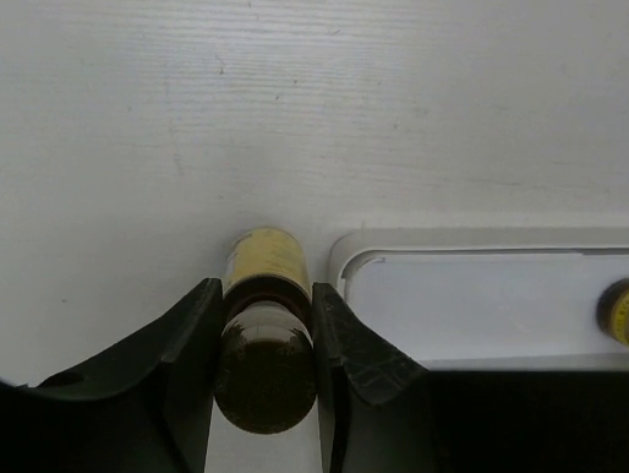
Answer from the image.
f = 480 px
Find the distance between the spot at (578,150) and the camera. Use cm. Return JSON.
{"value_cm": 31.6}
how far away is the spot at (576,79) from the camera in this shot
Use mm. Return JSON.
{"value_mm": 307}
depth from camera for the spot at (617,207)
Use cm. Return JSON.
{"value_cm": 32.8}
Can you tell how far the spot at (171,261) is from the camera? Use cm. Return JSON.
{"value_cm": 29.3}
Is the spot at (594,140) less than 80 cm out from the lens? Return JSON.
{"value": true}
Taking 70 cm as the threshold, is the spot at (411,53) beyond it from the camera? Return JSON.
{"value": false}
